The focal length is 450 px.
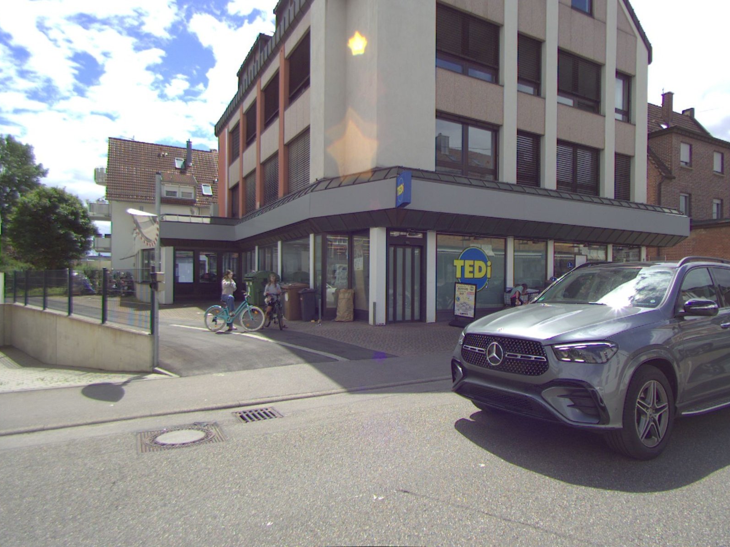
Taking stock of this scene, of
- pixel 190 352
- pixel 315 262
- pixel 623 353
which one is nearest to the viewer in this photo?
pixel 623 353

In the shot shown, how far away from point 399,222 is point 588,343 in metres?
7.64

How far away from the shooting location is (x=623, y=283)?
21.0 ft

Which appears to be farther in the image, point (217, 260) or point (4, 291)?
point (217, 260)

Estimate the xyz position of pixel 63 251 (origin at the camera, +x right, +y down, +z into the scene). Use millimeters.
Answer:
(-27137, -1902, 41133)

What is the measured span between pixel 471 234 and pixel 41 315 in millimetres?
12113

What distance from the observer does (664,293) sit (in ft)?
17.1

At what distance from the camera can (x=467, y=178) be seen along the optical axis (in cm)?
1236

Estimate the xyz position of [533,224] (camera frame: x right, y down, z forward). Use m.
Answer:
(5.18, -1.44, 13.68)

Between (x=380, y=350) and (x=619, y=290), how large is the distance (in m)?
4.27

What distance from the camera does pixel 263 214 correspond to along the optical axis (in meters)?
17.1

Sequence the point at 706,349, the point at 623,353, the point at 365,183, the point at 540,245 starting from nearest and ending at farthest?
the point at 623,353 → the point at 706,349 → the point at 365,183 → the point at 540,245

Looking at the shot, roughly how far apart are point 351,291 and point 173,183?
29.2m

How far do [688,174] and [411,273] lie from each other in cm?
2456

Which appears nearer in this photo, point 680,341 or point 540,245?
point 680,341

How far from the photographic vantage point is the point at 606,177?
1677 cm

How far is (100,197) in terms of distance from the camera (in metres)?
39.3

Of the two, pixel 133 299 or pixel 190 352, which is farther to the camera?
pixel 133 299

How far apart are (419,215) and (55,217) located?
138ft

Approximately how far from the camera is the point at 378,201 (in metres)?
11.2

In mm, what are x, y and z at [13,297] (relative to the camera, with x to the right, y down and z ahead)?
(-12125, 815, 15824)

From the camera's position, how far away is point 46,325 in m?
12.0

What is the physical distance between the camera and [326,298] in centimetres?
1333
